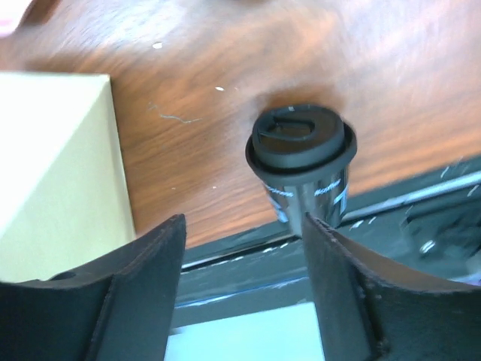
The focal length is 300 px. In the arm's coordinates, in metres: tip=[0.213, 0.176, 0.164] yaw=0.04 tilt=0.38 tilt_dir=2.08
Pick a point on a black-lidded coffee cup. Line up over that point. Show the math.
Black-lidded coffee cup: pixel (301, 147)
Where the gripper would land: (267, 143)
Error right in the image ≈ 0.027 m
Error up in the image ≈ 0.003 m
Image right, in the arm's axes = (cos(yaw), sin(yaw)) = (cos(0.04), sin(0.04)) = (0.999, 0.040)
Image up, in the arm's axes = (-sin(yaw), cos(yaw)) = (-0.040, 0.999)
Move = error right × image right + error up × image up = 0.027 × (0.999, 0.040) + 0.003 × (-0.040, 0.999) = (0.027, 0.004) m
Goal = tip + move = (0.213, 0.176) + (0.027, 0.004) = (0.240, 0.180) m
Distance to move = √(0.027² + 0.004²) = 0.027 m
Lined up before the move (within 0.02 m)? 0.027 ≥ 0.02, so no
